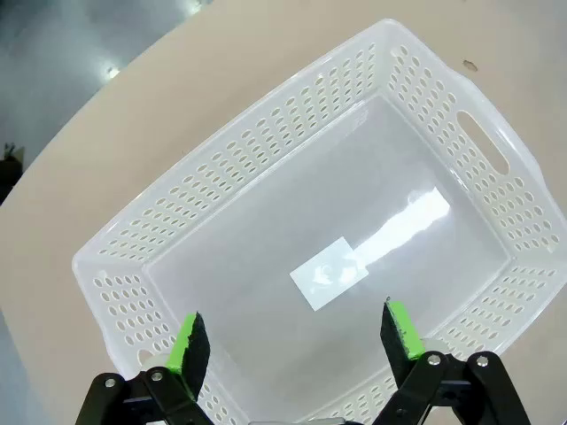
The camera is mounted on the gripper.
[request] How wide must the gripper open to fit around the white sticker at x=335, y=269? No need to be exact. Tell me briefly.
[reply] Roughly 34 mm.
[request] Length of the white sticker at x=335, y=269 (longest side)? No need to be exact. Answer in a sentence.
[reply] I'd say 49 mm.
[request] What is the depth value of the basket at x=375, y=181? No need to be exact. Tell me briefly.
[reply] About 242 mm from the camera.
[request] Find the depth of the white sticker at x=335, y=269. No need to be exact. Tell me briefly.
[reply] Somewhere near 237 mm.
